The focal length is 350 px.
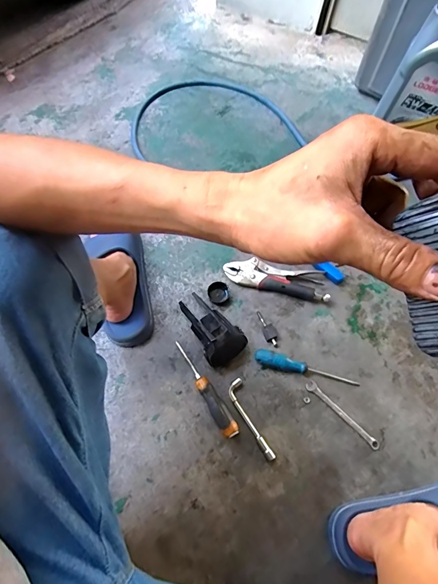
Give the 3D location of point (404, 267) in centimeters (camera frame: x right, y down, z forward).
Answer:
(8.9, -1.2, 16.8)

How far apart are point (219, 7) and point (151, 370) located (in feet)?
3.842

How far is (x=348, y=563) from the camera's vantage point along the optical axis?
0.526 metres

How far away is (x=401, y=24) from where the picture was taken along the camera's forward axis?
734 mm

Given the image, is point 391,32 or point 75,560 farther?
point 391,32

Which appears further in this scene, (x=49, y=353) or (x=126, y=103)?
(x=126, y=103)

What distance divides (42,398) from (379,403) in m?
0.586

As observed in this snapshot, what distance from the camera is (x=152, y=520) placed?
561 millimetres

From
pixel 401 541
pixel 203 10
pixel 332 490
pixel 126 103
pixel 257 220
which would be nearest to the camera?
pixel 257 220

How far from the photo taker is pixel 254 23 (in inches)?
43.69

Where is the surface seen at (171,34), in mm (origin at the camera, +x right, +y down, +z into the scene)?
(-153, -828, 1130)

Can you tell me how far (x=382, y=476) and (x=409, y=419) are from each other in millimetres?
113

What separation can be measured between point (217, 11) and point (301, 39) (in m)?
0.323

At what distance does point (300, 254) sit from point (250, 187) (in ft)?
0.157

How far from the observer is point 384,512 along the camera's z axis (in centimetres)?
52.2

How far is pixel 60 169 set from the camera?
0.766ft

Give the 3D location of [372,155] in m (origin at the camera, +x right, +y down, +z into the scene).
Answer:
(0.074, -0.066, 0.171)

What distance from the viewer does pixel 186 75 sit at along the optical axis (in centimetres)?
102.1

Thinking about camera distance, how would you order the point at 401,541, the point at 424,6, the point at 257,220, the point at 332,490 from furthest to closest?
the point at 424,6
the point at 332,490
the point at 401,541
the point at 257,220

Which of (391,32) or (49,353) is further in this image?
(391,32)

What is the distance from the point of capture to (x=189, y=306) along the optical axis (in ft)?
2.311

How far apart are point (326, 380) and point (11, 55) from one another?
1342mm

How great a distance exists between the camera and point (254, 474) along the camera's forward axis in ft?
1.949
